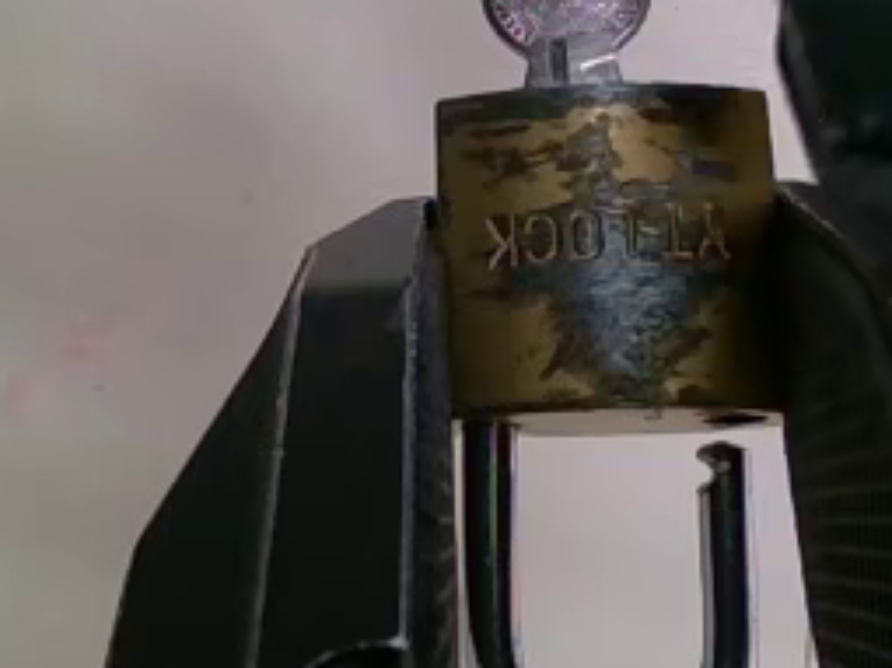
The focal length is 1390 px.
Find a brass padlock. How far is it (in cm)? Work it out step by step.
Position in the image: (606, 204)
Edge pixels: (439, 173), (771, 173)
Size in the image = 771 - 439 = 332 px
Actual size ≈ 2.3 cm
Distance = focal length × actual size / size in the image = 1390 × 2.3 / 332 = 9.6 cm
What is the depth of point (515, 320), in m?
0.094
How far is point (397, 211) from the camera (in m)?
0.100
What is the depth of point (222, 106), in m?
0.202
